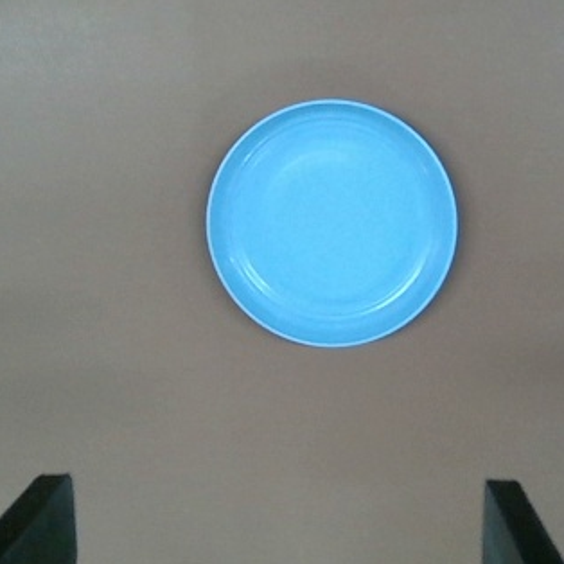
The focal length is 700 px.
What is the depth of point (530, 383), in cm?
59.9
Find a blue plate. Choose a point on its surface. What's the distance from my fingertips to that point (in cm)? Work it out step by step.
Where the fingertips would meet: pixel (285, 496), depth ≈ 16.4 cm
Blue plate: pixel (333, 221), depth ≈ 57.5 cm
Ahead = object depth - fingertip depth = 57.5 - 16.4 = 41.1 cm
Right of the fingertips ≈ 1.2 cm
Down from the fingertips ≈ -7.8 cm
Distance = sqrt(ahead^2 + right^2 + down^2) = sqrt(41.1^2 + 1.2^2 + (-7.8)^2) = 41.9 cm
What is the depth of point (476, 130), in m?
0.561
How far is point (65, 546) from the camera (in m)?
0.147
